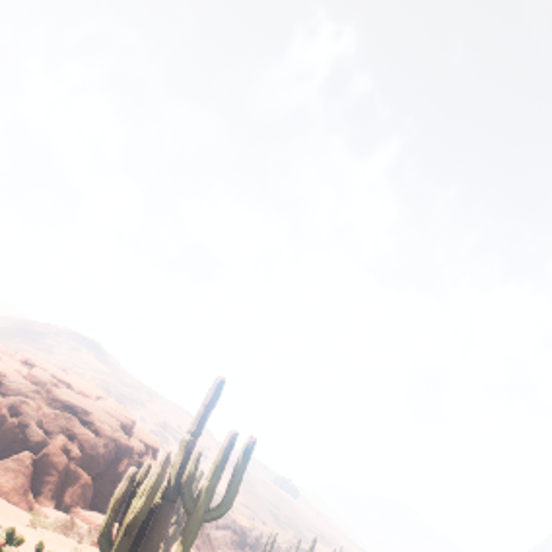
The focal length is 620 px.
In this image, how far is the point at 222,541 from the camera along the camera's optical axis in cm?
6399

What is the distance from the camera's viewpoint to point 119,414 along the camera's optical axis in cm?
2666

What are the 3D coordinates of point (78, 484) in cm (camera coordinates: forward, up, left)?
(2111, -646, 600)

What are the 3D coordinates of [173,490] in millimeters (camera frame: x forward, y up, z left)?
(11603, -3719, 1687)

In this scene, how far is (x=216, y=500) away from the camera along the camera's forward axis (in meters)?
68.7

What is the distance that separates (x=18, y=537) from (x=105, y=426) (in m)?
13.5

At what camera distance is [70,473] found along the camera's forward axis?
2119cm

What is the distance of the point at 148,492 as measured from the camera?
1073 cm

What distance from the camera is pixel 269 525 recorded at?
74766 millimetres

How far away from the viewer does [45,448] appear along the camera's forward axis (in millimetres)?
21278

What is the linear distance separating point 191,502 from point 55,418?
42.3 feet

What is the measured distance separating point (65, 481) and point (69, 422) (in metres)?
2.24

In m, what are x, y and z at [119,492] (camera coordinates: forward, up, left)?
(11.06, -3.54, 2.49)

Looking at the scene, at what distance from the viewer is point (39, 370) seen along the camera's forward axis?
84.5 feet

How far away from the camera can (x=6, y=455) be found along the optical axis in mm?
21307

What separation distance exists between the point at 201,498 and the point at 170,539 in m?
17.5
